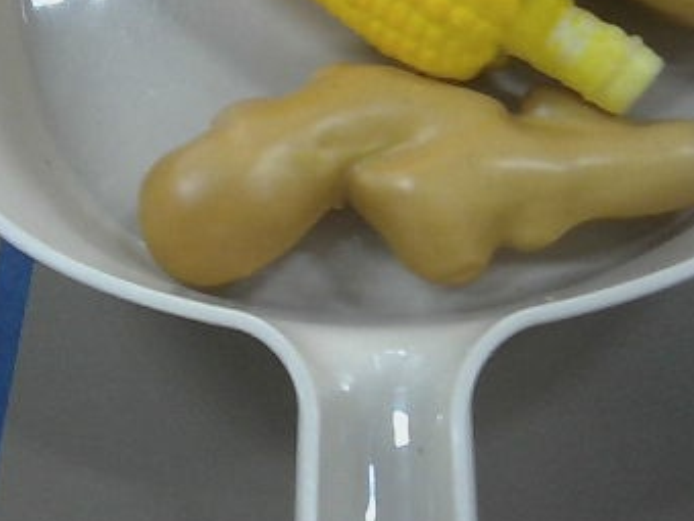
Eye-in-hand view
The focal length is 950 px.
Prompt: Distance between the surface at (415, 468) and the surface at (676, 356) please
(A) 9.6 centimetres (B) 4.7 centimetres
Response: (A)

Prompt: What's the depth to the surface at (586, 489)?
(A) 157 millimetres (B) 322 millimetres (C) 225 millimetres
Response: (C)

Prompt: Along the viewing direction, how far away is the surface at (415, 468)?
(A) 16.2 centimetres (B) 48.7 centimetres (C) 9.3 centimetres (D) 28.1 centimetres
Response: (A)

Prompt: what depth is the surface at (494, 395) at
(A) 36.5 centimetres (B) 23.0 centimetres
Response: (B)

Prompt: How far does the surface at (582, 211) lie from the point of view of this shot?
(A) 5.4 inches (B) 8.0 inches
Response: (B)

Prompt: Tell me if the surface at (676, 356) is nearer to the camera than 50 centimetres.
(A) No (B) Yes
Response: (B)

